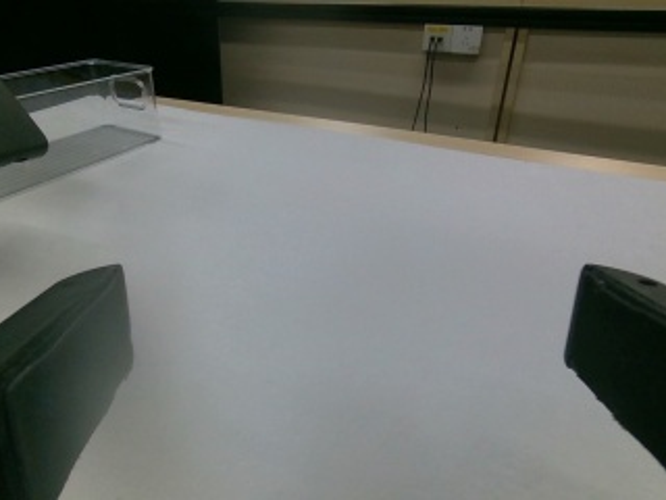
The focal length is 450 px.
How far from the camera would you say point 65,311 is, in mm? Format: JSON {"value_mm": 68}
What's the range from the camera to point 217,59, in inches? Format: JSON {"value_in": 59.3}
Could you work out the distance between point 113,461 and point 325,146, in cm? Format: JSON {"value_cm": 34.5}
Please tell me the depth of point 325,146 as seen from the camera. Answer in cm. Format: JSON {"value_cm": 44.7}
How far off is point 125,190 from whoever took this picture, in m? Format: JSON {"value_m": 0.364}
